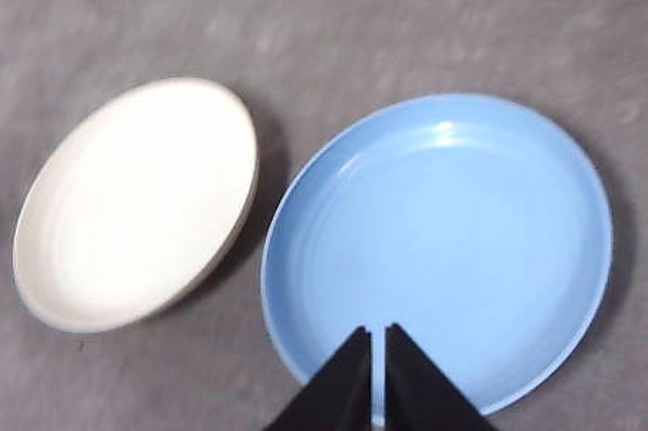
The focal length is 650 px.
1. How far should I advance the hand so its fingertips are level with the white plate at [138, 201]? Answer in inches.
Around 13.6 in.
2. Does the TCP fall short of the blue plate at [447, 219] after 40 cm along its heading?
No.
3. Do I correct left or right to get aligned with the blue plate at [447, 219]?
Right.
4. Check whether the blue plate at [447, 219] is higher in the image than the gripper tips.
Yes.
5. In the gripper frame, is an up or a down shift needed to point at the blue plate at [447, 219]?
Down.
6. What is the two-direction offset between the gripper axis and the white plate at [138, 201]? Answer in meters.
Left 0.176 m; down 0.110 m.
